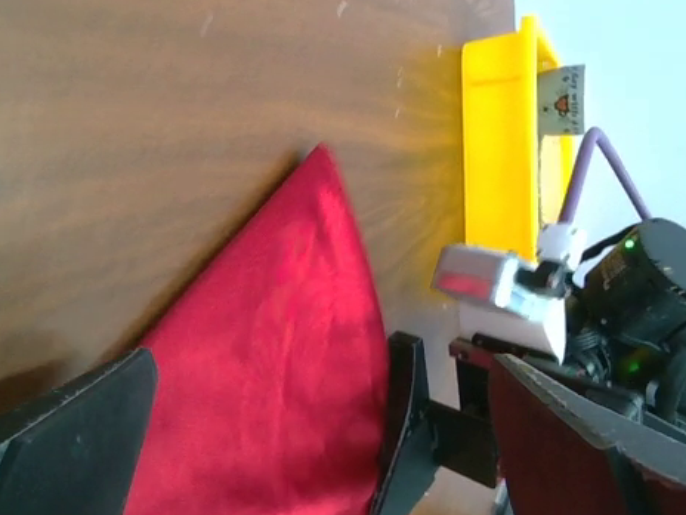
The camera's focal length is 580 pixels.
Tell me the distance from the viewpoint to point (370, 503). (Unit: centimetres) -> around 31 cm
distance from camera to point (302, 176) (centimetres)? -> around 24 cm
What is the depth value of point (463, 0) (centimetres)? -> around 49 cm
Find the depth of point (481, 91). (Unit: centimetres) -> around 48 cm
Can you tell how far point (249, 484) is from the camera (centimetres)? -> around 22 cm
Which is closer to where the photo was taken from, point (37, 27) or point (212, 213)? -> point (37, 27)
